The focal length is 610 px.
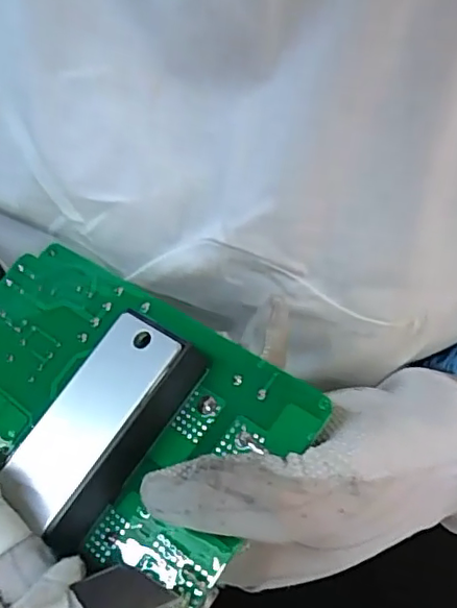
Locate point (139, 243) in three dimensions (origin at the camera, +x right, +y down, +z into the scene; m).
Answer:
(-0.034, -0.023, 0.234)

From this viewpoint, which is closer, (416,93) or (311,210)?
(416,93)

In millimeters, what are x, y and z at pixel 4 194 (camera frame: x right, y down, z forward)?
(-91, -44, 247)

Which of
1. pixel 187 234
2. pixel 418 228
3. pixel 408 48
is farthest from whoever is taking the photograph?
pixel 187 234

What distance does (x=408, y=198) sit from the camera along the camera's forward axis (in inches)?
7.81

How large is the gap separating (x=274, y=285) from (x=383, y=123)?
6.7cm

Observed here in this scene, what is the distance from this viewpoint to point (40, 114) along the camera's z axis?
22.2cm

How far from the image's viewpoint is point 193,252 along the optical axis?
22.9 centimetres

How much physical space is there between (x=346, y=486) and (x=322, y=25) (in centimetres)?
13.4

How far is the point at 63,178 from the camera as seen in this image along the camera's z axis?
228mm

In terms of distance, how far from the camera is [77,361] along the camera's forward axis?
222 millimetres

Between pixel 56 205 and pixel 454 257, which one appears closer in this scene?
pixel 454 257

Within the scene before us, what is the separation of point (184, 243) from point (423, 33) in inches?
4.05

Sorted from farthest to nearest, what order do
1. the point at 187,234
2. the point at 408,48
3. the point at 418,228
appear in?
the point at 187,234 > the point at 418,228 > the point at 408,48

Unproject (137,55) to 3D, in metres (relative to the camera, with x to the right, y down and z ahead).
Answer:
(-0.031, -0.083, 0.210)

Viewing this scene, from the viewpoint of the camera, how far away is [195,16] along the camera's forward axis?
0.198 metres

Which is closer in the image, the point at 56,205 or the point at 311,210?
the point at 311,210

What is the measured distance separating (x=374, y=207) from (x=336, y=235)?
0.015m

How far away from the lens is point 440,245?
0.680 feet

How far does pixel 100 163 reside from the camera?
0.733ft

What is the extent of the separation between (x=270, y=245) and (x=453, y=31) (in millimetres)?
83

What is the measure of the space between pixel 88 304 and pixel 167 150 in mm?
65

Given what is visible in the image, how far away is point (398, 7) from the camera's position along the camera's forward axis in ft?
0.582
